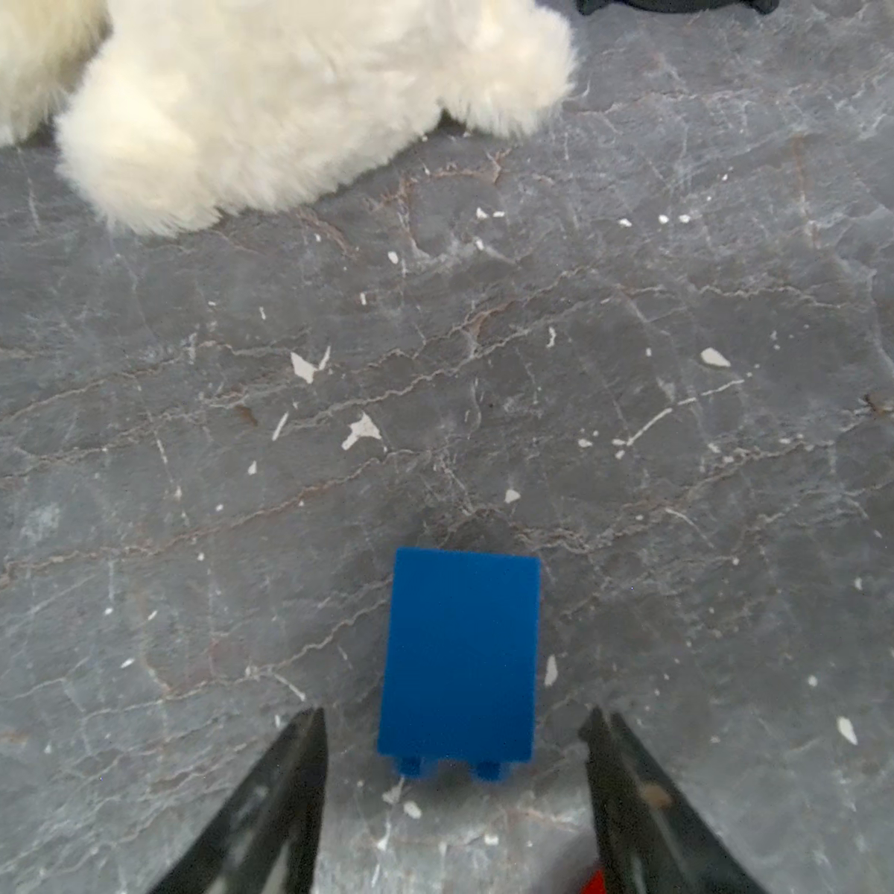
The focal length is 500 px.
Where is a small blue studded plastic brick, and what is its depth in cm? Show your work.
Location: (459, 681)
Edge pixels: (387, 660), (537, 672)
Span in the image = sqrt((537 - 387)^2 + (672 - 660)^2) = 150 px
Physical span ≈ 3.1 cm
Distance from the camera = focal length * physical span / span in the image = 500 * 3.1 / 150 = 10.3 cm
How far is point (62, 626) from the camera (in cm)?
12.5
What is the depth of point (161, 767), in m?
0.122
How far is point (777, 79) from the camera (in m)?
0.181
